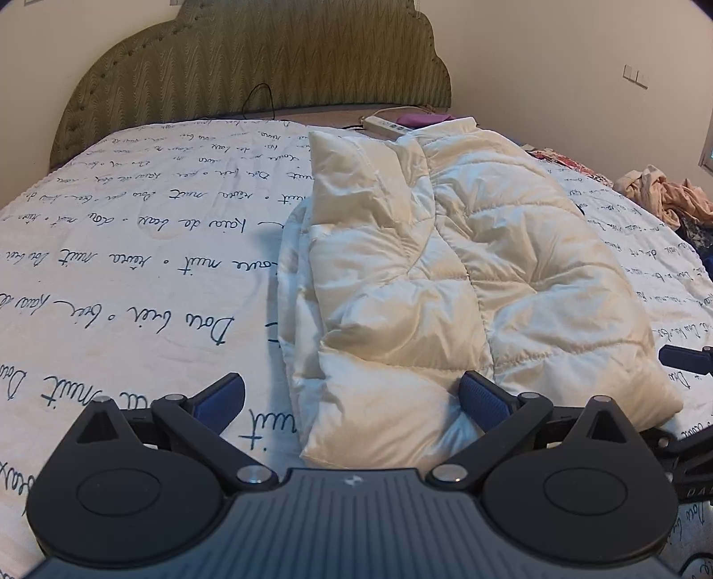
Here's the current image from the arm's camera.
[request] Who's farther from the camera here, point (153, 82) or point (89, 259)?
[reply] point (153, 82)
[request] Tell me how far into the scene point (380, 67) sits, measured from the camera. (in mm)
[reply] 1246
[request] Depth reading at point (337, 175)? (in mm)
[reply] 209
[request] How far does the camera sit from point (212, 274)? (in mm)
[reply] 239
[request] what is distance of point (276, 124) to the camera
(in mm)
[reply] 579
